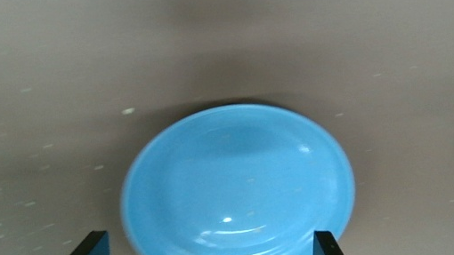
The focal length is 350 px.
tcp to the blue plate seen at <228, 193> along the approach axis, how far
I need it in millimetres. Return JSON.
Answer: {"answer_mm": 151}
